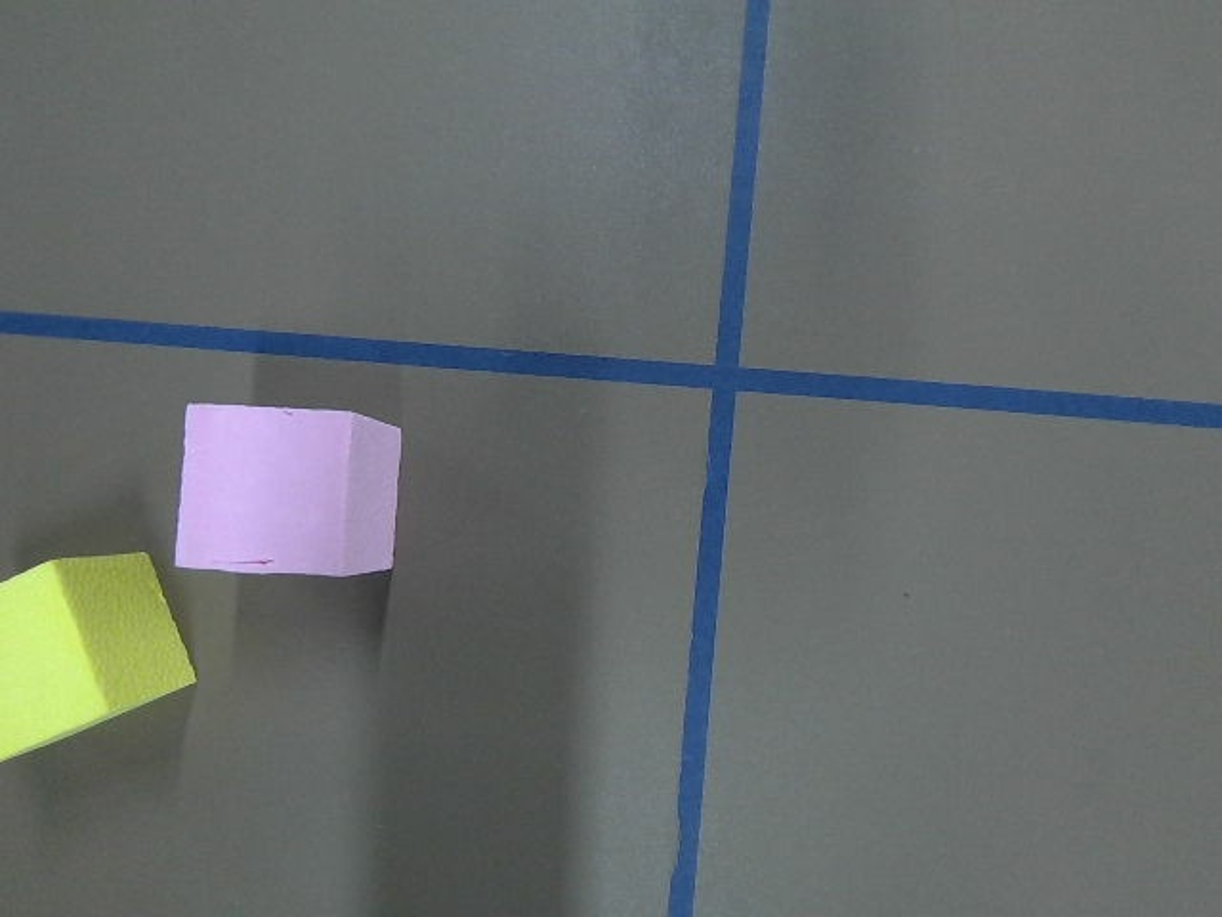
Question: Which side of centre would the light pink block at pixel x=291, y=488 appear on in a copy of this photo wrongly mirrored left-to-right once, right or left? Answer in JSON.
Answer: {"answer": "right"}

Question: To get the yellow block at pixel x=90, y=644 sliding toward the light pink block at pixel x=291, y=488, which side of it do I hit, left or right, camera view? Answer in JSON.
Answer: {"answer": "left"}

